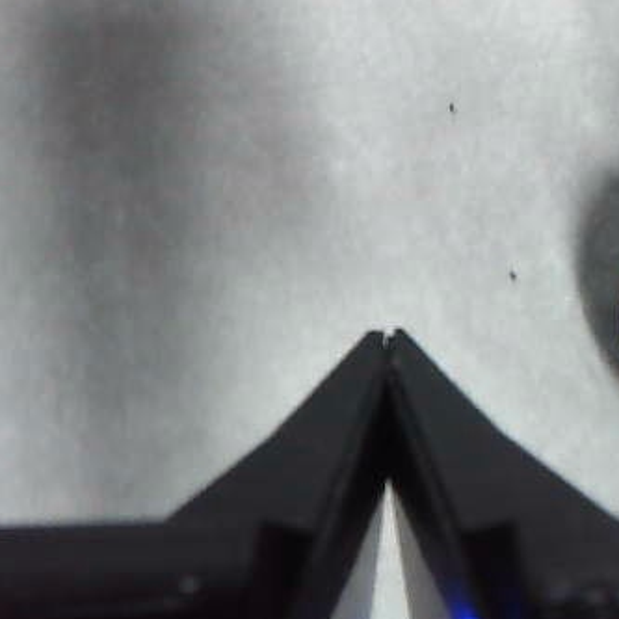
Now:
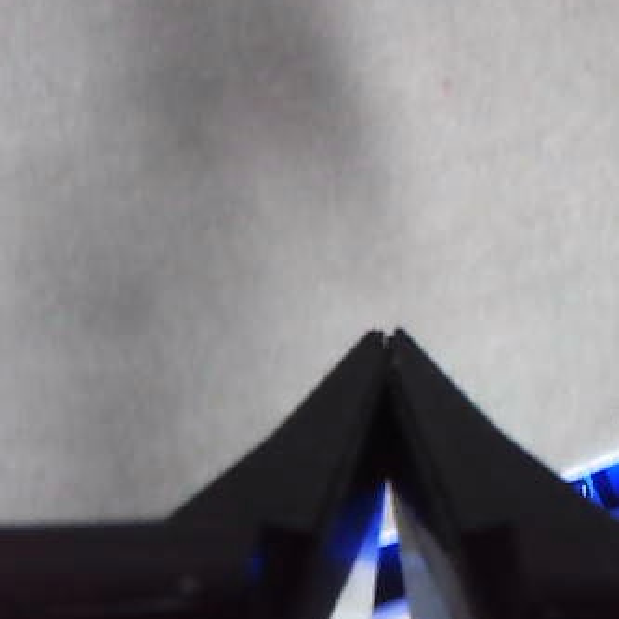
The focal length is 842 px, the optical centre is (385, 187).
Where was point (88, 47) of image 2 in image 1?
[98, 328]
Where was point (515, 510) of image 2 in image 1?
on the gripper
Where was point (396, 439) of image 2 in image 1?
on the gripper
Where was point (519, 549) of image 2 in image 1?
on the gripper
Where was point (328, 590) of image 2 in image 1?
on the gripper
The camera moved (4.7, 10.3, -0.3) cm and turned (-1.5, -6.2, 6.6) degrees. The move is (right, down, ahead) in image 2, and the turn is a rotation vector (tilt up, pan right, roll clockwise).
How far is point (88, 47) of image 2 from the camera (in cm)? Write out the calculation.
Same point in image 1: (98, 328)
Lens distortion: small
Corrected for the turn = (98, 328) rotated by (1.5, 6.2, -6.6) degrees = (213, 328)
Shift in y = 328 - 47 = 281 px
Pixels from centre = 328 - 187 = 141 px
Depth = (focal length * move down - pixels from centre * move ahead) / shift = (842 * 10.3 - 141 * (-0.3)) / 281 = (8672.6 - (-42.3)) / 281 = 8714.9 / 281 = 31.0 cm
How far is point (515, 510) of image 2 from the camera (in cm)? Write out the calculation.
Same point in image 1: it moves with the camera, so can't triangulate
Estimated depth: about 8.0 cm
